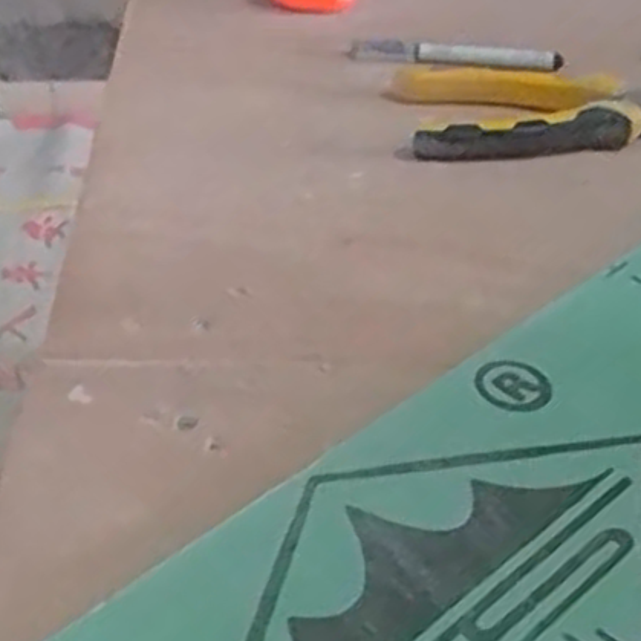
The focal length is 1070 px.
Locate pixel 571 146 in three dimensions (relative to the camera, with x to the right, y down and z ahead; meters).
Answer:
(0.146, -0.102, 0.637)

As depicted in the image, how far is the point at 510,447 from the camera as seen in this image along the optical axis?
43.1cm

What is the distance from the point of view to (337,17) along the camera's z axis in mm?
767

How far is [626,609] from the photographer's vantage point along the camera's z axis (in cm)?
37.2

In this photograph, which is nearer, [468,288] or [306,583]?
[306,583]

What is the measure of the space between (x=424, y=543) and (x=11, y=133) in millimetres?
1887

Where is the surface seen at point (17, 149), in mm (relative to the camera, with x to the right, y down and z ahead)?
(-604, -342, 2092)

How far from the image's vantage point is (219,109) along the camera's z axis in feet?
2.26

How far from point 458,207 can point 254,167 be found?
0.12 metres

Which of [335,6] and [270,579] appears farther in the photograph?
[335,6]

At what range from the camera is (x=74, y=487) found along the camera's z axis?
0.41 meters

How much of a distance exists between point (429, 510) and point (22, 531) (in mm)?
149

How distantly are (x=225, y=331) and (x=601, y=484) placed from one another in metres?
0.17

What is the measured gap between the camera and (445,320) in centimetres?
50.5

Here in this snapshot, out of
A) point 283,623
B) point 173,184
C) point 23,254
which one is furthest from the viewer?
point 23,254

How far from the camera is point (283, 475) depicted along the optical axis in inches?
16.52

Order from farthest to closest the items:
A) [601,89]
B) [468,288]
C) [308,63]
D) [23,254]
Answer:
[23,254], [308,63], [601,89], [468,288]

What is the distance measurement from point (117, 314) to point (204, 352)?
0.05 metres

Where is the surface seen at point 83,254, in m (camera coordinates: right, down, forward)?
(-0.119, -0.033, 0.528)

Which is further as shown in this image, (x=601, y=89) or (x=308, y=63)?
(x=308, y=63)

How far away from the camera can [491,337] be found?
0.49m

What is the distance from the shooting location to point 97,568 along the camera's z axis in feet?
1.23

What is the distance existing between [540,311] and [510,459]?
10.4 centimetres
